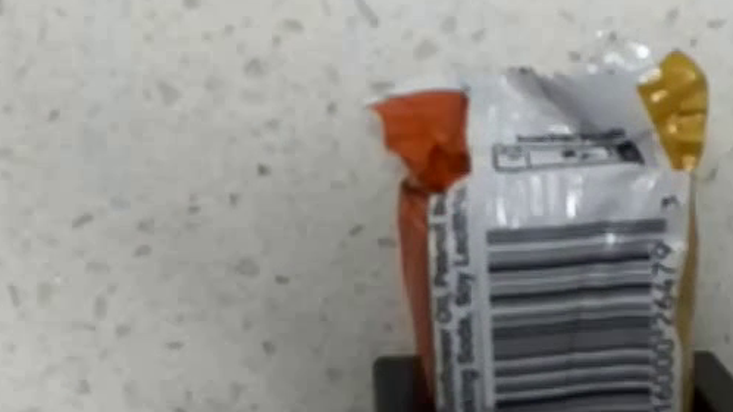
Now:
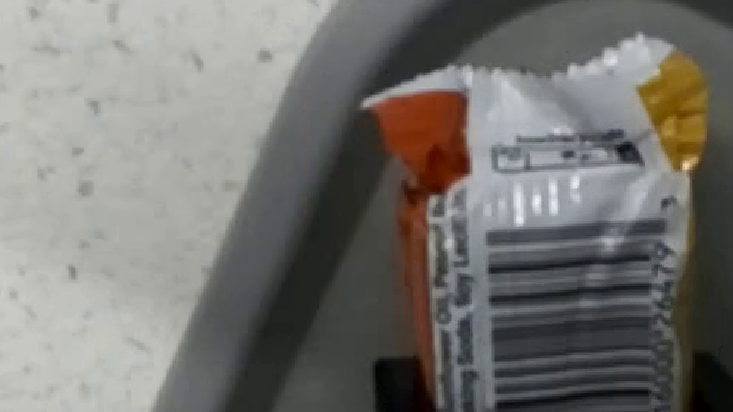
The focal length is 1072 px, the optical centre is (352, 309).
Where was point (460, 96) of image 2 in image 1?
moved
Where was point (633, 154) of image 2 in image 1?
moved
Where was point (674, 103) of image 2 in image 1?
moved
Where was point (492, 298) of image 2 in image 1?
moved
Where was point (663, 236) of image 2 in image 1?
moved
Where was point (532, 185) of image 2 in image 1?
moved
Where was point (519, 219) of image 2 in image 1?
moved
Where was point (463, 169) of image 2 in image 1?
moved
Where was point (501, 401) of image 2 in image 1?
moved
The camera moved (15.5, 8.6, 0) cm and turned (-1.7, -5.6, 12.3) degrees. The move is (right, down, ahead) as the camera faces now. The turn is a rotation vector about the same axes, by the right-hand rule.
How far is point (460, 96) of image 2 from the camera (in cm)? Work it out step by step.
Match in image 1: it moved, so can't triangulate
Estimated depth ≈ 14.7 cm
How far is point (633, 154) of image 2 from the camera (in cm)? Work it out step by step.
Match in image 1: it moved, so can't triangulate
Estimated depth ≈ 14.3 cm
